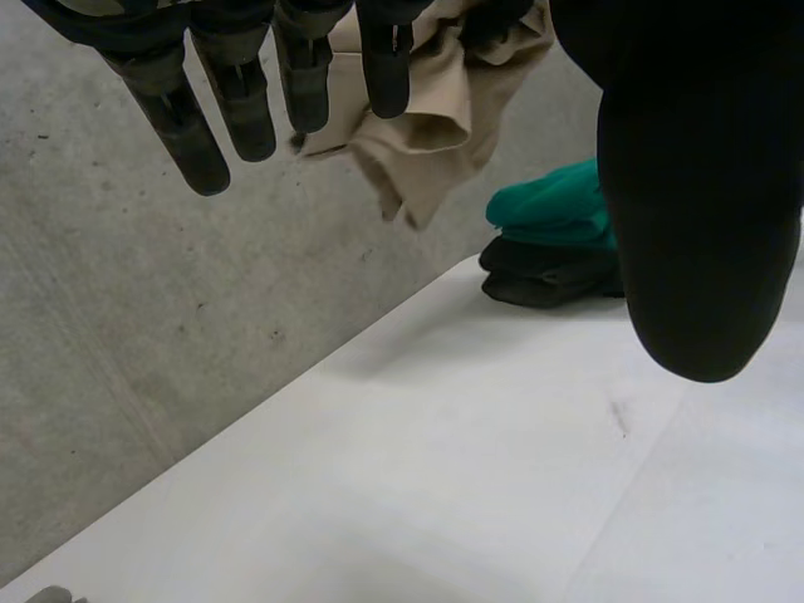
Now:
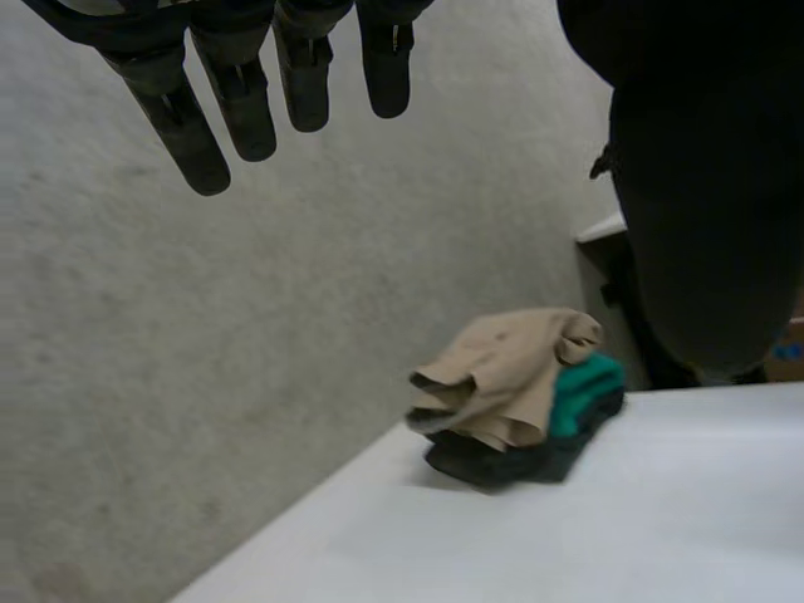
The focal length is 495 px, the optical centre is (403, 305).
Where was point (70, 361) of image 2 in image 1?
[132, 189]
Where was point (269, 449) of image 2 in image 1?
[328, 283]
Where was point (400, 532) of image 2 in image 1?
[459, 349]
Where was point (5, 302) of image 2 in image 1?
[61, 126]
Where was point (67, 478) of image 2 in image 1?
[145, 299]
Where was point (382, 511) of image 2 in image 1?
[441, 335]
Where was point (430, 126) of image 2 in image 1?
out of view
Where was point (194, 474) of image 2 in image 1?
[259, 303]
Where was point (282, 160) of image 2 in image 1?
out of view
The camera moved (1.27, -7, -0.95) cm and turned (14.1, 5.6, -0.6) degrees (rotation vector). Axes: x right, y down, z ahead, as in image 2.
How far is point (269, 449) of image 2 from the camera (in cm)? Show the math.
In image 1: (328, 283)
Lens distortion: small
Without the rotation = (328, 283) rotated by (-14.1, -5.6, 0.6) degrees = (275, 406)
Parallax in y = 406 − 449 = -43 px
Pixels from centre = 406 − 305 = 101 px
Depth = (focal length × move down − pixels from centre × move ahead) / parallax = (495 × (-7) − 101 × (-0.95)) / (-43) = (-3465 − (-95.95)) / (-43) = -3369.05 / (-43) = 78.4 cm
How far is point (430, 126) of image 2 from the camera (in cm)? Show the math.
In image 1: out of view, so can't triangulate
Depth ≈ 124.8 cm
